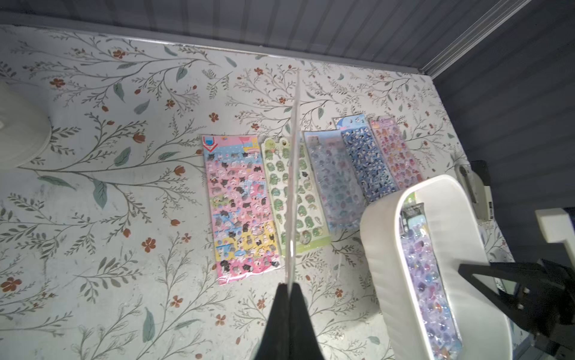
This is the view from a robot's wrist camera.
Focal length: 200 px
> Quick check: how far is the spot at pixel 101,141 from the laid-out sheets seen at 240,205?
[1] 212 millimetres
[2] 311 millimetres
1
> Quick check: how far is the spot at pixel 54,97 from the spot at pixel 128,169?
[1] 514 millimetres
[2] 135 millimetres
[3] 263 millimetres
2
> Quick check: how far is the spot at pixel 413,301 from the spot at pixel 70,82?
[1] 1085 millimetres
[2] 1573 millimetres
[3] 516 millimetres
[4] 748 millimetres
3
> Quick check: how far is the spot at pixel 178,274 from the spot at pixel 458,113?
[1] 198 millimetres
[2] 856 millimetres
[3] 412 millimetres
2
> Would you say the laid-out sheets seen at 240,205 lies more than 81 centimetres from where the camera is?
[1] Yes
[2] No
2
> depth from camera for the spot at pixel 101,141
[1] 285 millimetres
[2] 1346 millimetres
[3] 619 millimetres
1
